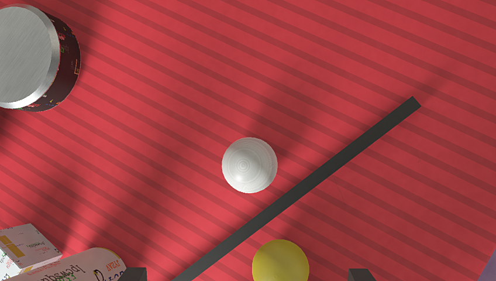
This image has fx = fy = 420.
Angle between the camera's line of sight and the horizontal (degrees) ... 77°
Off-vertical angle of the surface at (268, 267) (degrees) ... 67°
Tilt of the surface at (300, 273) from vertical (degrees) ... 38°
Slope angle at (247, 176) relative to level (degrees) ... 23°
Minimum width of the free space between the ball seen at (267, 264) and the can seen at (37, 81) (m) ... 0.20 metres
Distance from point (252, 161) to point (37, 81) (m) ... 0.18 metres
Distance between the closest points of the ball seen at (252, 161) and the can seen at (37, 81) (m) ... 0.15 metres
